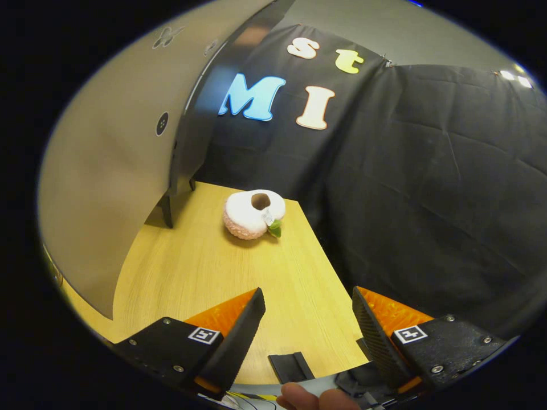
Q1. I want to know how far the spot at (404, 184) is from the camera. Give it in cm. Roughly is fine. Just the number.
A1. 61

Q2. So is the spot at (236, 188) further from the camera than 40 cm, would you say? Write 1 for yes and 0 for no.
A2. 1

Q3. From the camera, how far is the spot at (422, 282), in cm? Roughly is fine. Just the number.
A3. 47

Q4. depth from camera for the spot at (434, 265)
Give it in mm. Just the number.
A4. 439

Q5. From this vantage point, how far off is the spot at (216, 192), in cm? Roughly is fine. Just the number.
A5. 68

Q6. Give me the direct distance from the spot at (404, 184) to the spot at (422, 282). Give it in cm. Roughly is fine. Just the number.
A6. 47

